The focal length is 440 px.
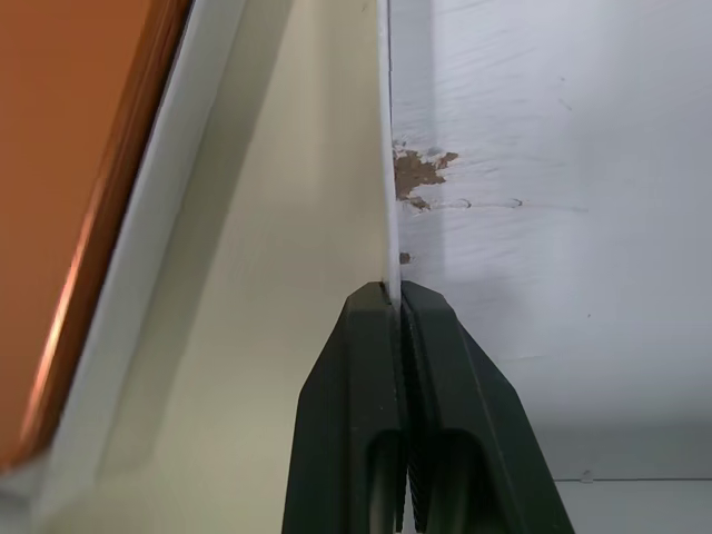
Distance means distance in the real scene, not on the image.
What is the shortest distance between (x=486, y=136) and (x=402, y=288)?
0.045 metres

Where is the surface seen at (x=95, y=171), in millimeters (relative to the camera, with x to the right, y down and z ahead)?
(-51, -19, 86)

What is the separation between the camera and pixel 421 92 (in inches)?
4.23

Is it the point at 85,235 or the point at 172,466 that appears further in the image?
the point at 172,466

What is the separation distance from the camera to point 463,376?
6.5 centimetres

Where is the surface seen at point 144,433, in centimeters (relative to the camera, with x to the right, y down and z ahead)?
(-5.3, 4.3, 11.2)

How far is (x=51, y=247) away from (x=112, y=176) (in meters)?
0.018

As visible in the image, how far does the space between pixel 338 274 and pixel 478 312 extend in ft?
0.115

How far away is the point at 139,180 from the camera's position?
9.1 cm

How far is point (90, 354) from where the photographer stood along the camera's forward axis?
0.290ft

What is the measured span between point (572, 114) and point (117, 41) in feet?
0.335

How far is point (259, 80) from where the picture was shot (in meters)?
0.117

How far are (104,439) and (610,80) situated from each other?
6.01 inches

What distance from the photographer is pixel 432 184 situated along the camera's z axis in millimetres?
106

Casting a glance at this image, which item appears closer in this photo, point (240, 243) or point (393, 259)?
point (393, 259)

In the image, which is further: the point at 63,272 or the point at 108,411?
the point at 108,411

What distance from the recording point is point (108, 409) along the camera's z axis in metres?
0.107

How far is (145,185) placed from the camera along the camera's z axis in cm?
9.2

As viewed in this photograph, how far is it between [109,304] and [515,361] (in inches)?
3.56

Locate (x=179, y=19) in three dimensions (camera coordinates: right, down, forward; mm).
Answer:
(-36, -52, 92)

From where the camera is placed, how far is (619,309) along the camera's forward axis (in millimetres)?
102
